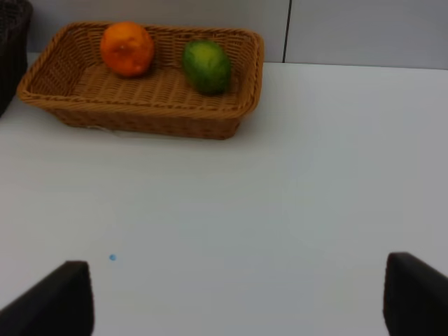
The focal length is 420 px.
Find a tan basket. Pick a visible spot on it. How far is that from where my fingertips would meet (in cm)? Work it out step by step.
Where the fingertips would meet: at (239, 279), depth ≈ 12.0 cm
Tan basket: at (140, 117), depth ≈ 51.9 cm
Ahead = object depth - fingertip depth = 51.9 - 12.0 = 39.9 cm
Right of the fingertips ≈ -10.6 cm
Down from the fingertips ≈ -9.6 cm
Distance = √(ahead² + right² + down²) = √(39.9² + (-10.6)² + (-9.6)²) = 42.4 cm
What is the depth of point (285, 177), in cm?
49.7
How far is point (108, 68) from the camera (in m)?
0.636
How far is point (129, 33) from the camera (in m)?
0.576
